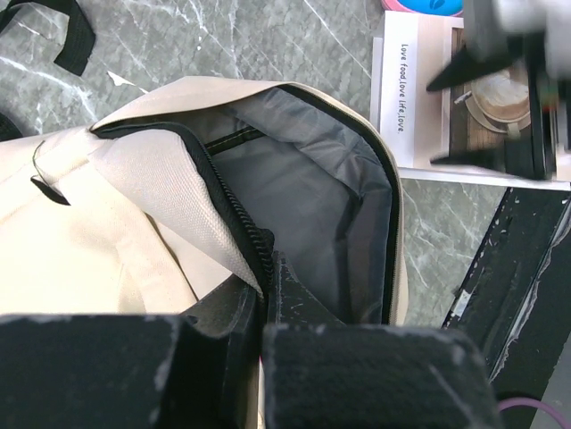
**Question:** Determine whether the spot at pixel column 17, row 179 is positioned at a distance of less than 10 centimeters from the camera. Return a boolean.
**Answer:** False

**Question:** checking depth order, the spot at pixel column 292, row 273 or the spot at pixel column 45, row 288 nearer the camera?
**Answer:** The spot at pixel column 292, row 273

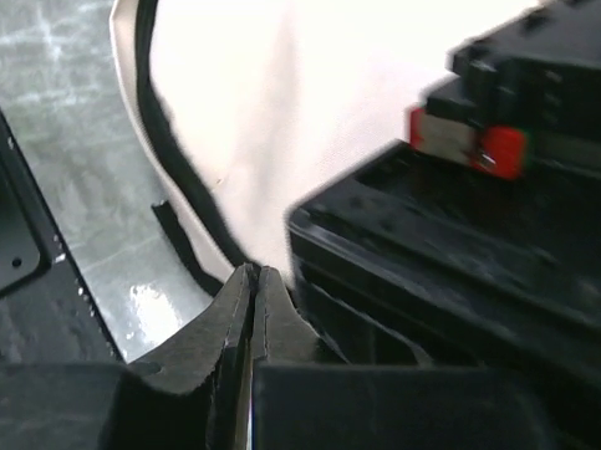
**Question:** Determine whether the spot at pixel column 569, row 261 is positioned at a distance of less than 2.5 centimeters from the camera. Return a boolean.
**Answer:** False

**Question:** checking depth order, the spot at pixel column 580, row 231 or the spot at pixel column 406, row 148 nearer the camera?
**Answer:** The spot at pixel column 580, row 231

